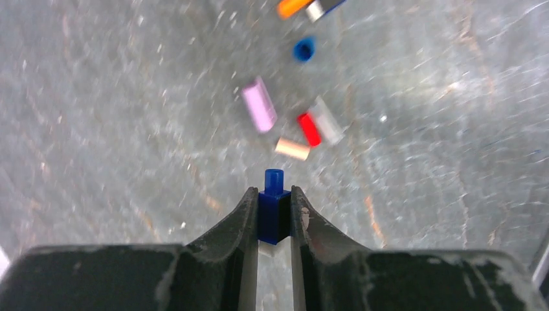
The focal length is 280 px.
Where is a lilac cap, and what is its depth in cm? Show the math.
Position in the image: (254, 92)
Endpoints: (250, 84), (270, 129)
Span in the image = √((270 - 250)² + (129 - 84)²) = 49 px
Actual span ≈ 4.1 cm
Depth = focal length · actual span / span in the image = 280 · 4.1 / 49 = 23.4 cm
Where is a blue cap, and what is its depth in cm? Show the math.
Position in the image: (303, 48)
Endpoints: (304, 37), (304, 61)
Span in the image = 61 - 37 = 24 px
Actual span ≈ 1.6 cm
Depth = focal length · actual span / span in the image = 280 · 1.6 / 24 = 18.7 cm
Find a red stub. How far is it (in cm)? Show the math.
Position in the image: (305, 122)
Endpoints: (302, 114), (317, 145)
Span in the image = √((317 - 302)² + (145 - 114)²) = 34 px
Actual span ≈ 3.2 cm
Depth = focal length · actual span / span in the image = 280 · 3.2 / 34 = 26.4 cm
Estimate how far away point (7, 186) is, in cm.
36.5
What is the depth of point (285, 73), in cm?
23.9
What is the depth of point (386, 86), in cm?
23.0
